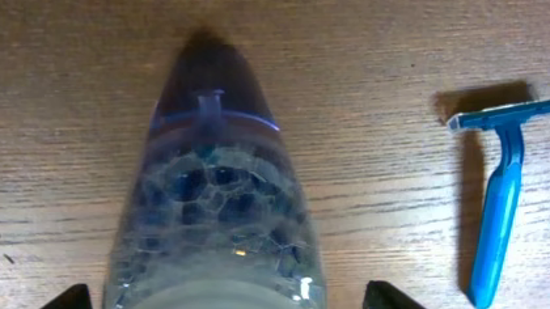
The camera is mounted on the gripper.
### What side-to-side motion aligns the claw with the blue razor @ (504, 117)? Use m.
Just about 0.112 meters right.

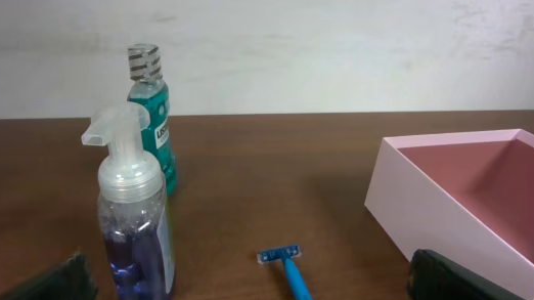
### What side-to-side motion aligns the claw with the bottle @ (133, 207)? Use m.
Just about 0.078 meters left.

